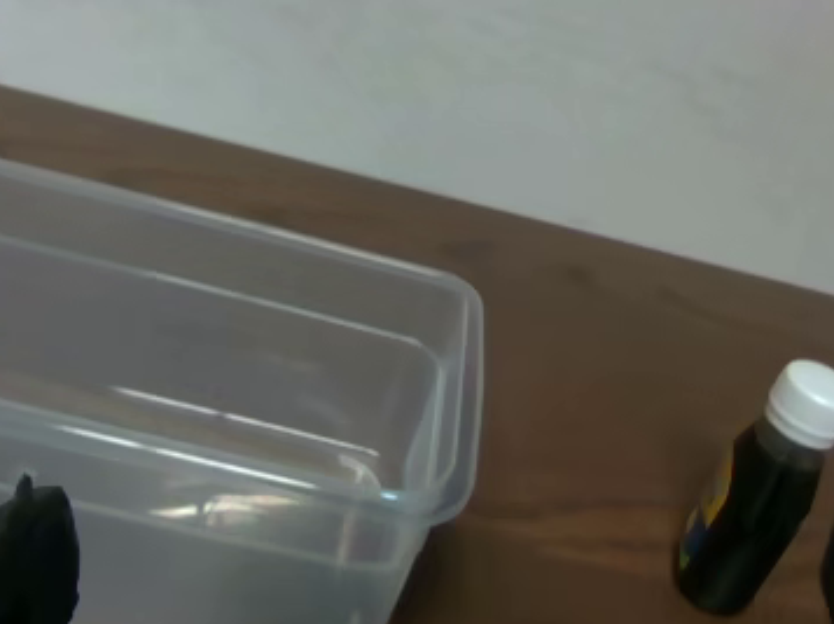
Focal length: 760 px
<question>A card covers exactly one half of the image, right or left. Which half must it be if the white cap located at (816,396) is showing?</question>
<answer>left</answer>
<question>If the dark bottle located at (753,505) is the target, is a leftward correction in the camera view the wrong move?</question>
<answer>yes</answer>
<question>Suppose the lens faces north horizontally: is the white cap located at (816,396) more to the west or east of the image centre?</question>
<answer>east</answer>
